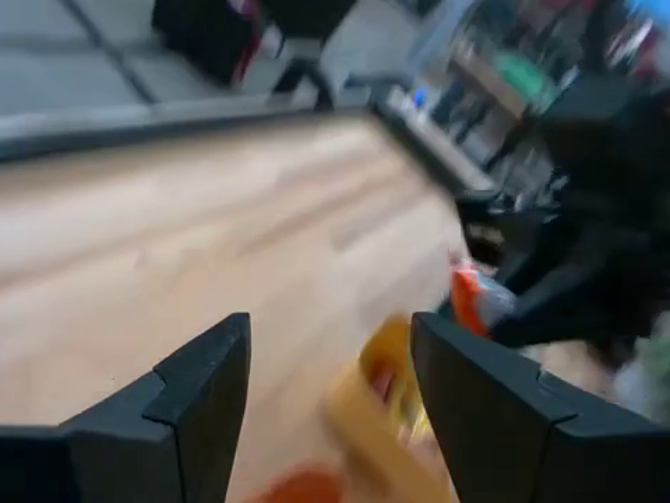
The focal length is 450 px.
[INFO] farther target (the spot at (374,464), the spot at (371,21)): spot at (371,21)
[INFO] farther target (the spot at (658,253), the spot at (20,32)): spot at (20,32)
[INFO] farther target (the spot at (401,354), the spot at (208,322)): spot at (401,354)
[INFO] measured distance the spot at (20,32) to the spot at (263,185) (cm): 193.1
[INFO] d(the spot at (658,253), the spot at (371,21)) (cm): 497.1
[INFO] distance from the spot at (401,354) to the spot at (208,322) (cm): 17.1
[INFO] camera depth of the spot at (263,185) (cm): 49.0
